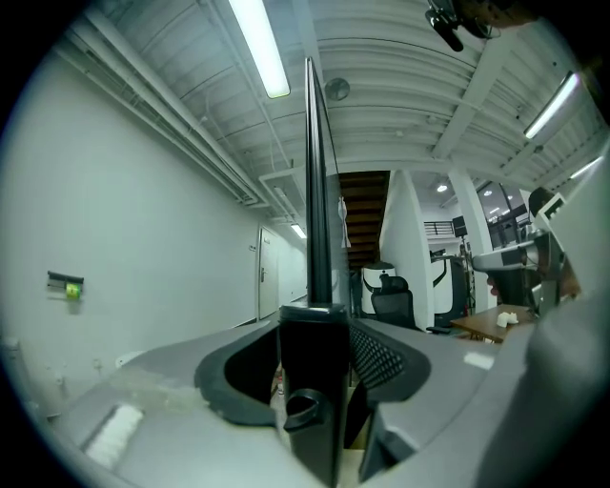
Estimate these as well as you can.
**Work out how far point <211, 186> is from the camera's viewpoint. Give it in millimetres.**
1876 millimetres.

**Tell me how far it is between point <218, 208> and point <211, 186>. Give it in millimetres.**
361 millimetres.

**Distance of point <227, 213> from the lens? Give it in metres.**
2.222 metres.

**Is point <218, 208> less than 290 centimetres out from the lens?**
Yes.

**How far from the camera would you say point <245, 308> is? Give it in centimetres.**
248.4 centimetres.

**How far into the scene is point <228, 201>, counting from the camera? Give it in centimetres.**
223.5 centimetres.

